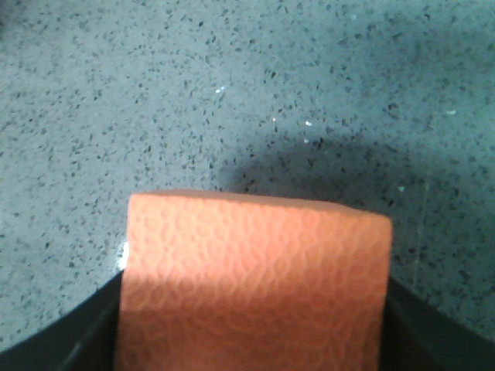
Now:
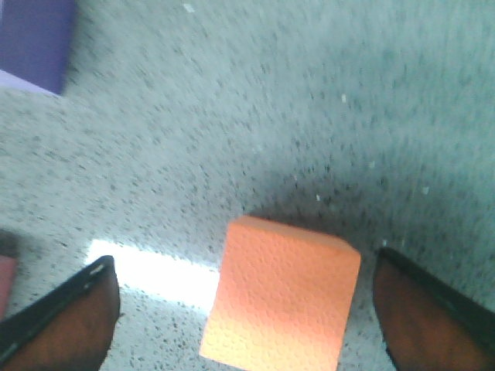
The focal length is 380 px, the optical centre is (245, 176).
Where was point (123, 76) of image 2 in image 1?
[49, 19]
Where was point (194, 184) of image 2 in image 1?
[146, 142]
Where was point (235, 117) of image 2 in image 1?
[189, 50]
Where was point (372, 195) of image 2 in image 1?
[378, 131]
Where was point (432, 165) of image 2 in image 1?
[458, 78]
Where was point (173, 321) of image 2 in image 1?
hidden
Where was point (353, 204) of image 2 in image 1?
[352, 145]
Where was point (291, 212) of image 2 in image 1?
[272, 166]
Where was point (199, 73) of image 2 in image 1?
[140, 0]
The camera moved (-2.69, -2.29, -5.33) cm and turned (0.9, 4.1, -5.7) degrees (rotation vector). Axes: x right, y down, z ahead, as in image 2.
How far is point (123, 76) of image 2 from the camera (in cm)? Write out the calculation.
Match in image 1: (49, 19)
Lens distortion: small
With the camera's turn undone = (49, 19) rotated by (-0.9, -4.1, 5.7) degrees = (32, -1)
Disparity in x = 32 - 123 = -91 px
Pixels from centre = 32 - 245 = -213 px
Depth = (focal length * move right - pixels from centre * move ahead) / disparity = (380 * (-2.69) - (-213) * (-5.33)) / (-91) = (-1022.2 - 1135.29) / (-91) = -2157.49 / (-91) = 23.7 cm
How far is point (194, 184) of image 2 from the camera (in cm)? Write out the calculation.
Match in image 1: (146, 142)
Lens distortion: small
With the camera's turn undone = (146, 142) rotated by (-0.9, -4.1, 5.7) degrees = (120, 136)
Disparity in x = 120 - 194 = -74 px
Pixels from centre = 120 - 245 = -125 px
Depth = (focal length * move right - pixels from centre * move ahead) / disparity = (380 * (-2.69) - (-125) * (-5.33)) / (-74) = (-1022.2 - 666.25) / (-74) = -1688.45 / (-74) = 22.8 cm
